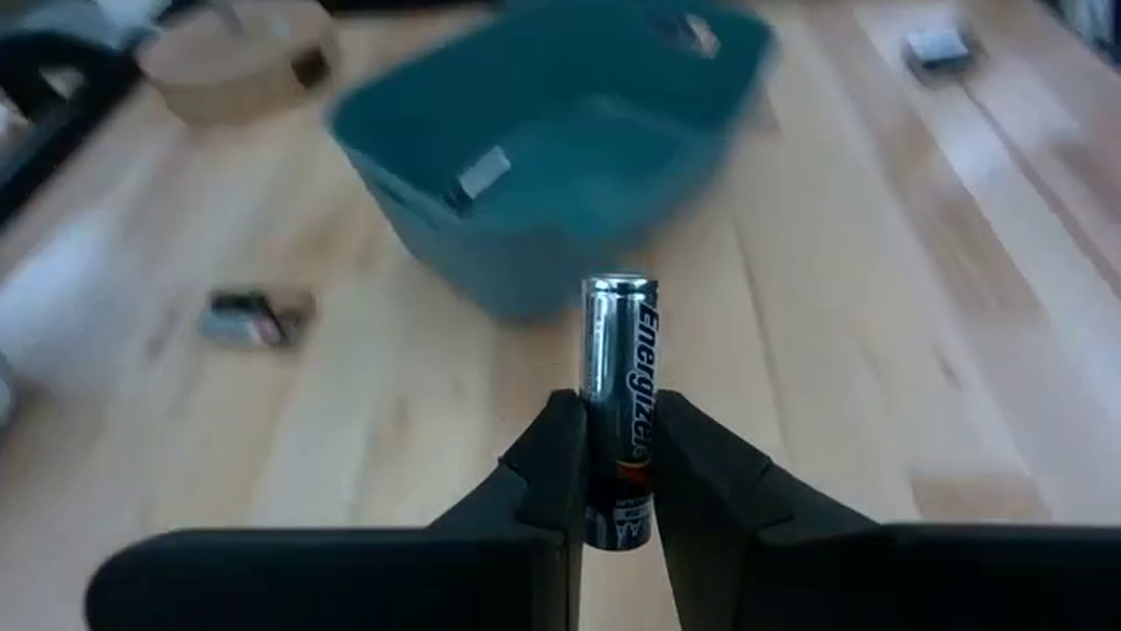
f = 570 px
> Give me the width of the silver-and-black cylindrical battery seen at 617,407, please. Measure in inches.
0.4 inches
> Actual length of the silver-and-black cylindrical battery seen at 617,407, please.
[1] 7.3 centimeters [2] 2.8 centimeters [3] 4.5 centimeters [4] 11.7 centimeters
3
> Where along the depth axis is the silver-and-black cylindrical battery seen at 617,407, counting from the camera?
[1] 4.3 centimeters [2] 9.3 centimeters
2
